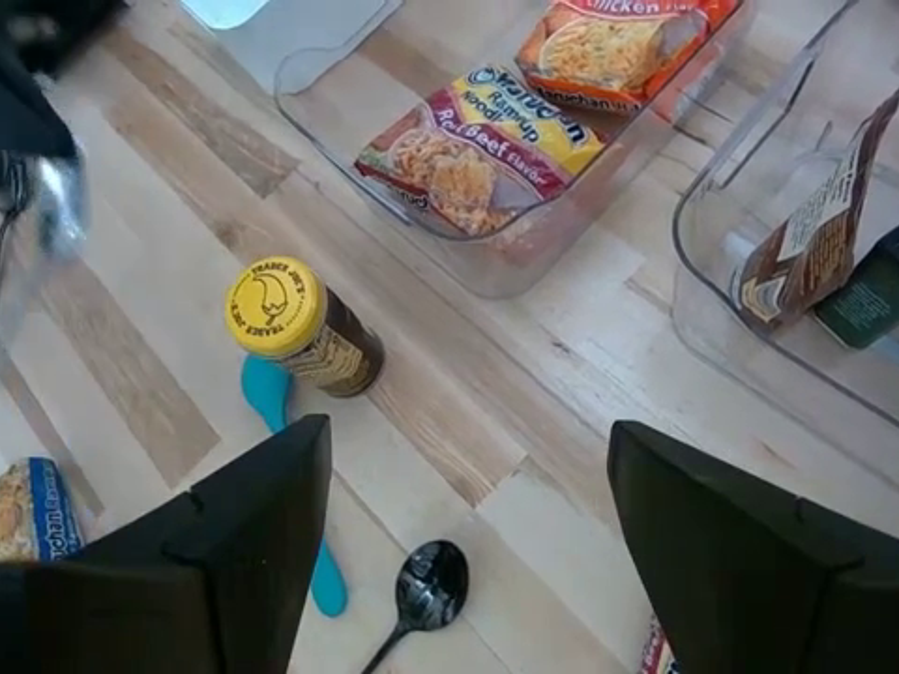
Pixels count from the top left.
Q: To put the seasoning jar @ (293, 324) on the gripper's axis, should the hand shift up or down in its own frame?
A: Down
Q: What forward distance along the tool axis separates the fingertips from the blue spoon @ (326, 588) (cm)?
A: Approx. 17.6 cm
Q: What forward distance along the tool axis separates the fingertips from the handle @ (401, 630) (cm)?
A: Approx. 15.9 cm
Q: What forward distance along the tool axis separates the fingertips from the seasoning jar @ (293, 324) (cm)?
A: Approx. 17.1 cm
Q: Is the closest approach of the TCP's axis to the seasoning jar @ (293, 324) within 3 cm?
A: Nope
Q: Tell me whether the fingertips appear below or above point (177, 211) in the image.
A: Below
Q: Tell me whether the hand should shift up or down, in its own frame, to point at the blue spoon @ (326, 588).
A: Down
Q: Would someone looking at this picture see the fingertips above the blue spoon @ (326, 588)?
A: Yep
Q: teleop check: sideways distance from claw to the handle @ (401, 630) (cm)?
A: Left 1.9 cm
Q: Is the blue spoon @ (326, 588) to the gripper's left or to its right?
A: Left
